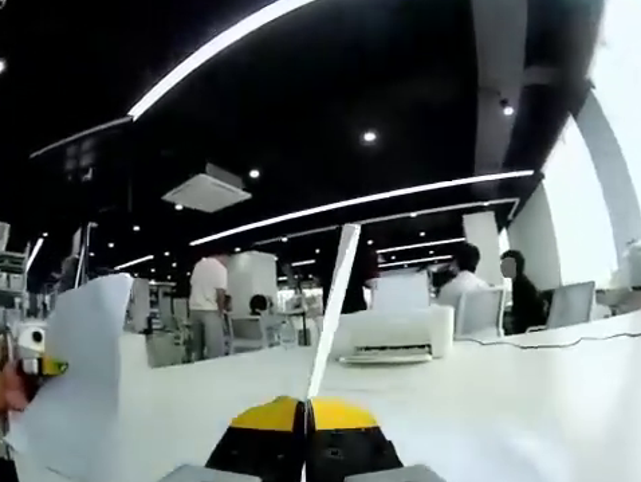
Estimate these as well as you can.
The distance from the camera to the point at 456,210 is 544.6 centimeters.
The distance from the camera to the point at 229,368 is 75.7 centimeters.
The distance from the camera to the point at 471,455 is 19.9 centimeters.
The distance from the camera to the point at 89,142 is 72.8 centimeters.
The distance from the camera to the point at 529,228 is 454.7 centimeters.
The distance from the camera to the point at 476,359 is 62.9 centimeters.
